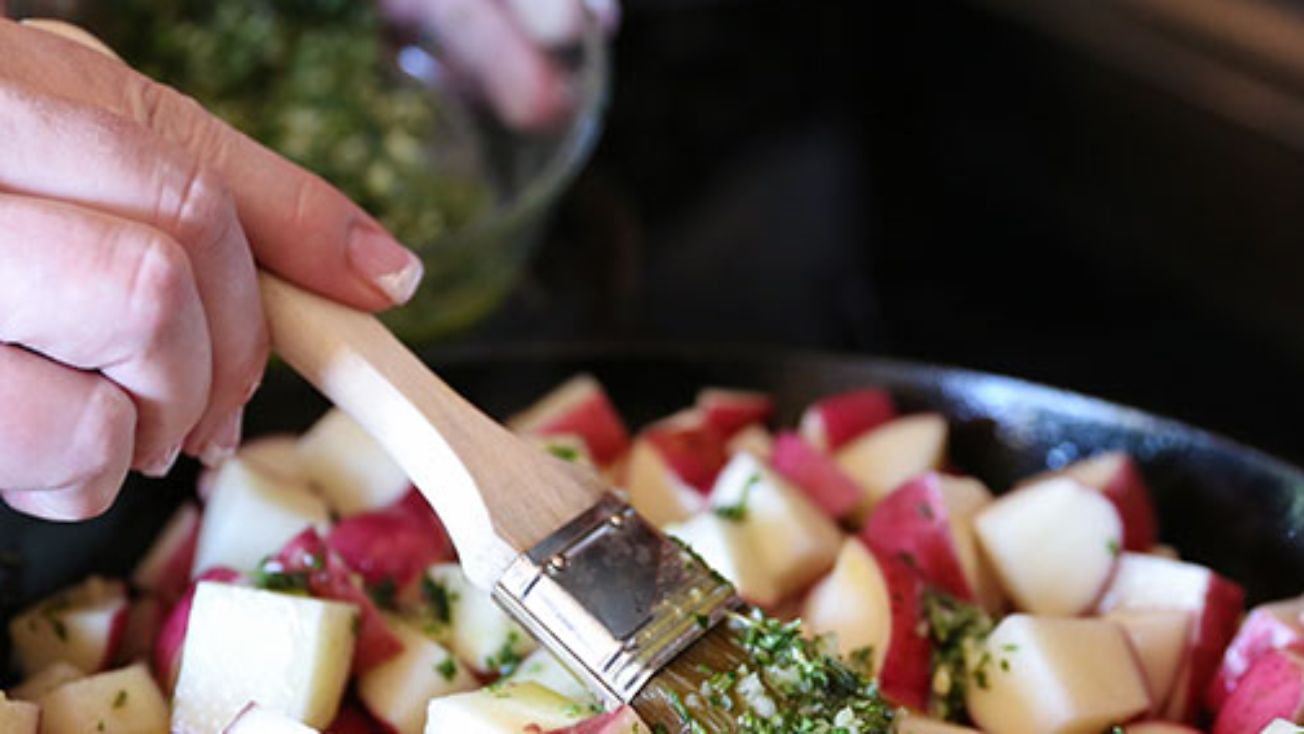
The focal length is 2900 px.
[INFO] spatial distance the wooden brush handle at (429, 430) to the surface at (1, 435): 2.9 inches.
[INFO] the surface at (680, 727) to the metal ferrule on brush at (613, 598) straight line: 1.0 inches.
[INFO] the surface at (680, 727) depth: 18.6 inches.
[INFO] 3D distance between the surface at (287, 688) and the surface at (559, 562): 2.1 inches.
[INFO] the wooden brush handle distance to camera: 18.9 inches.
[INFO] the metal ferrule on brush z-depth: 18.8 inches.
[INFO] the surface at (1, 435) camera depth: 17.4 inches.
